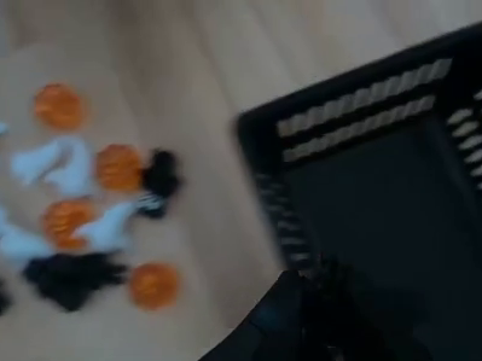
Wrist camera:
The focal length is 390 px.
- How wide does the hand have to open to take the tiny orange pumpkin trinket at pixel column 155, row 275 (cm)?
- ~2 cm
